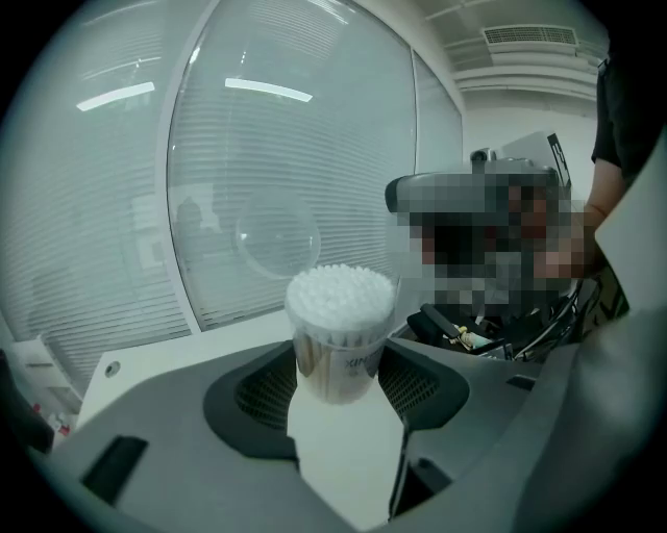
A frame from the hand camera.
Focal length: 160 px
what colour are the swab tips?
White
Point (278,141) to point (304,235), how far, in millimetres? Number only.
313
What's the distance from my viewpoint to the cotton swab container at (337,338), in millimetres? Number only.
54
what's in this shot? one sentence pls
A wrist-camera view of a round tub of cotton swabs between two dark gripper fingers, with frosted glass panels with horizontal stripes behind and a person's arm and pixelated equipment on the right.
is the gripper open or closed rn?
Open, around the tub
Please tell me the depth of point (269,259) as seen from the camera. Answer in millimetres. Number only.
488
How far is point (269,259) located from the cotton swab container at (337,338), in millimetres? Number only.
485
